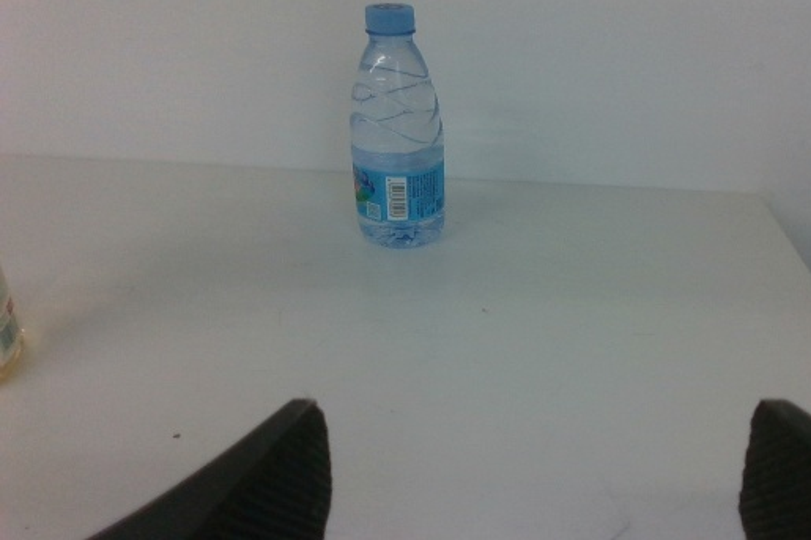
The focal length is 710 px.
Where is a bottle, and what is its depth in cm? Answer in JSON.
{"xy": [397, 133], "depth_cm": 48.5}
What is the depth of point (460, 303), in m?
0.467
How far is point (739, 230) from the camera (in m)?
0.584
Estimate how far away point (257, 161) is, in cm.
66.2
